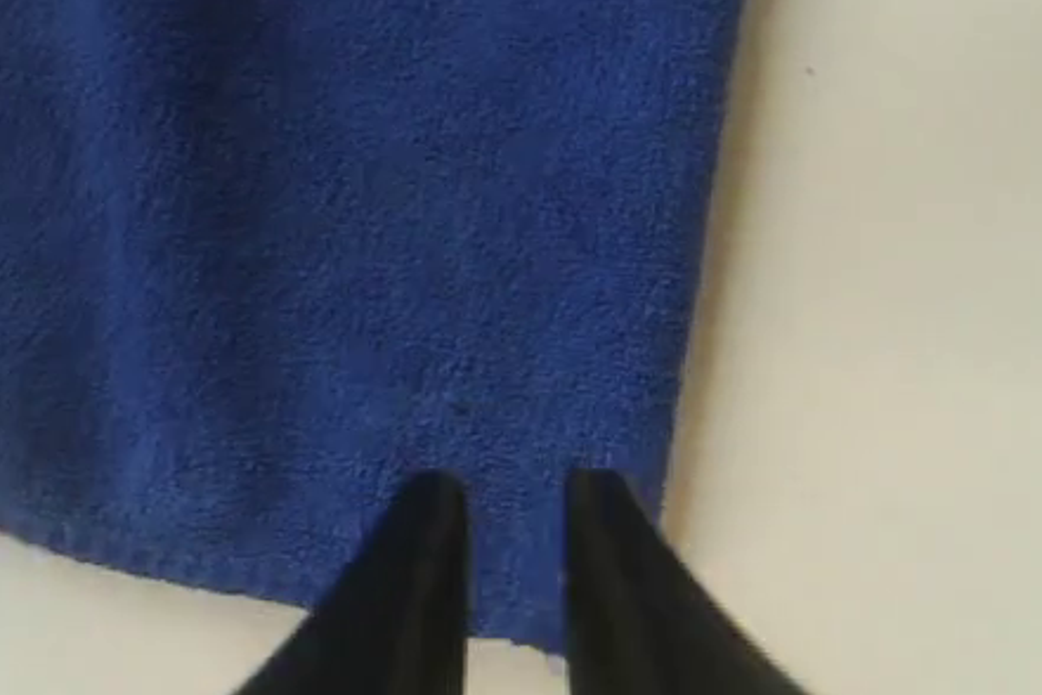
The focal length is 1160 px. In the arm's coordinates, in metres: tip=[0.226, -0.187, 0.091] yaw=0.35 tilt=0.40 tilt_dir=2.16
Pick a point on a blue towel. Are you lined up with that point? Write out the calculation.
Blue towel: at (235, 95)
Spot straight below the gripper: (549, 453)
Error right in the picture ≈ -0.053 m
Error up in the picture ≈ 0.060 m
Picture right, in the arm's axes = (cos(yaw), sin(yaw)) = (cos(0.35), sin(0.35)) = (0.939, 0.343)
Picture up, in the arm's axes = (-sin(yaw), cos(yaw)) = (-0.343, 0.939)
Move = error right · picture right + error up · picture up = -0.053 · (0.939, 0.343) + 0.060 · (-0.343, 0.939) = (-0.070, 0.038) m
New position = tip + move = (0.226, -0.187) + (-0.070, 0.038) = (0.156, -0.149) m
Length of the move = √((-0.070)² + 0.038²) = 0.080 m
Lined up (within 0.02 m)? 0.080 ≥ 0.02, so no
